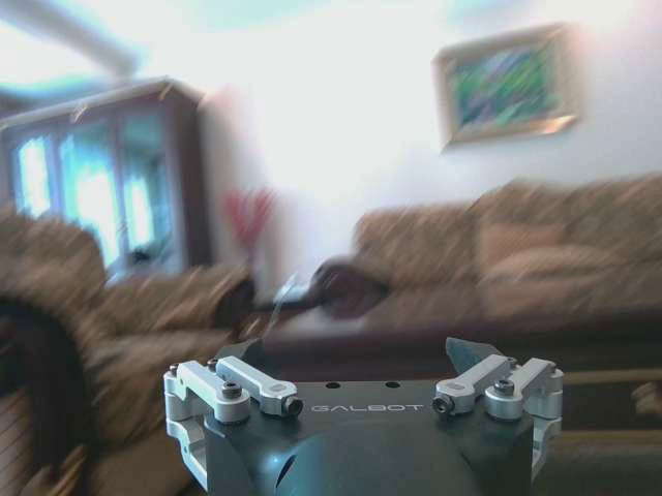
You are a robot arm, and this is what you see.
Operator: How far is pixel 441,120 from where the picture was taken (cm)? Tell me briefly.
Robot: Measured from the camera, pixel 441,120 is 272.9 centimetres away.
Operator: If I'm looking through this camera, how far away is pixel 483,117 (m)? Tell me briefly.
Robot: Along the camera's viewing axis, pixel 483,117 is 2.661 metres out.
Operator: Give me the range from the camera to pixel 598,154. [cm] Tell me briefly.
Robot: Along the camera's viewing axis, pixel 598,154 is 250.2 centimetres out.
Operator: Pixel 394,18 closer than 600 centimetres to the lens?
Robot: yes
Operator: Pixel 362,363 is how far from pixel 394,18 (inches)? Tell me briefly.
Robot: Pixel 362,363 lies at a distance from pixel 394,18 of about 112.1 inches.
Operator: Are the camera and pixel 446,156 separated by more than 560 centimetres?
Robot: no
